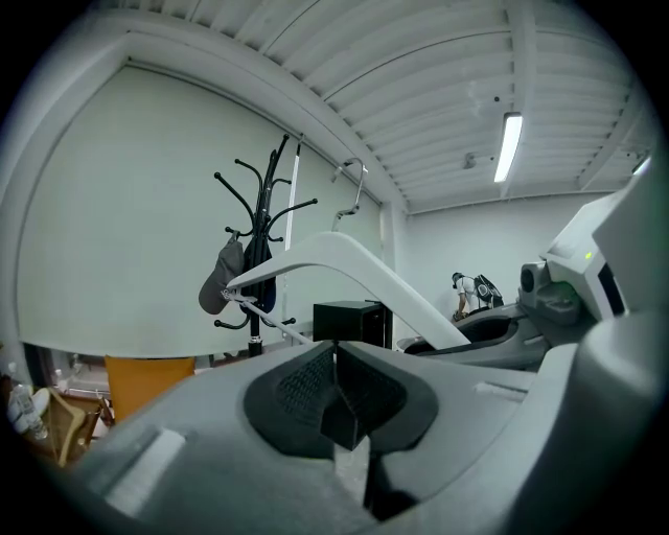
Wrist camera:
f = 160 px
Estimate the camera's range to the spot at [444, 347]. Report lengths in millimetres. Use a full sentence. The distance between the lens and the spot at [444, 347] is 97 mm.
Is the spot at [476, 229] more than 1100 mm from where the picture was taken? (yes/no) yes
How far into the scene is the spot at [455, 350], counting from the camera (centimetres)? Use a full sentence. Seen from the camera, the spot at [455, 350] lies at a depth of 8.3 cm.
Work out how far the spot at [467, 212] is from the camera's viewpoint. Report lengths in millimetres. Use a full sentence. Seen from the camera, the spot at [467, 212] lies at a depth of 2615 mm.
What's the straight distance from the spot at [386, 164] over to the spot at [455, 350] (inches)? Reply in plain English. Straight-line distance, the spot at [386, 164] to the spot at [455, 350]: 105.6 in.
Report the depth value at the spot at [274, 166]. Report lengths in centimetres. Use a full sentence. The camera sees the spot at [274, 166] at a depth of 56.2 cm.
